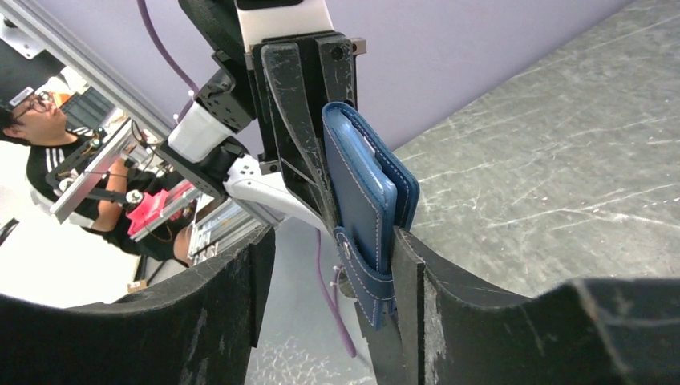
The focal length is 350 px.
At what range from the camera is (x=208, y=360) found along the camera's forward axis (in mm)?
75

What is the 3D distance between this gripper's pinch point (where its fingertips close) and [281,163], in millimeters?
112

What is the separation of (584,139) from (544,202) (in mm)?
131

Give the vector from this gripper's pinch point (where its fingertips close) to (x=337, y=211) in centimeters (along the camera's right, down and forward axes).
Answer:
(0.1, -0.7, 5.3)

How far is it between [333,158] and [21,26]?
67.2 centimetres

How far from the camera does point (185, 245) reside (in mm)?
1371

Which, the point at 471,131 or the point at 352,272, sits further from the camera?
the point at 471,131

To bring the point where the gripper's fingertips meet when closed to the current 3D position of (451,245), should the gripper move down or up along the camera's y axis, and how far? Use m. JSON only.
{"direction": "down", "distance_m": 0.070}

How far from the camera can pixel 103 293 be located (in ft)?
8.328

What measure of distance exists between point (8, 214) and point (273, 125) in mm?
3167

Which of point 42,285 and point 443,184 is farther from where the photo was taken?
point 42,285

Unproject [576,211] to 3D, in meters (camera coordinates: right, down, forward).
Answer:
(0.324, 0.029, 0.484)

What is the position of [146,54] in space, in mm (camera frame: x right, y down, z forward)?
(-356, -244, 614)

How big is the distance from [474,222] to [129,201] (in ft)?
3.989

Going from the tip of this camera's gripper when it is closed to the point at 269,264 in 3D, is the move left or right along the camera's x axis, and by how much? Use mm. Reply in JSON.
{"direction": "left", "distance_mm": 24}

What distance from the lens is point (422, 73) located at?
2.356ft

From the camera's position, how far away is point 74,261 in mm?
2506

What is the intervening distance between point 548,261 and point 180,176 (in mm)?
1345

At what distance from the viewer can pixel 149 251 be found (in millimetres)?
1446

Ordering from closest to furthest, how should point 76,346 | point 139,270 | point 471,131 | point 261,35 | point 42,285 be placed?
point 76,346
point 261,35
point 471,131
point 42,285
point 139,270

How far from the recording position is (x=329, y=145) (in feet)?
0.584

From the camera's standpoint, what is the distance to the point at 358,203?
0.156 meters

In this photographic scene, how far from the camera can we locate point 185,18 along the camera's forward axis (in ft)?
1.955

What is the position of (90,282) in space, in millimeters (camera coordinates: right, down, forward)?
(-1858, 666, 2498)

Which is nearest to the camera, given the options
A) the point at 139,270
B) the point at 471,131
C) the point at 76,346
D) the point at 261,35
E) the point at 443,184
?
the point at 76,346

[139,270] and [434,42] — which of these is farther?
[139,270]

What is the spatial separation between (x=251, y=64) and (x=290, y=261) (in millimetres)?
588
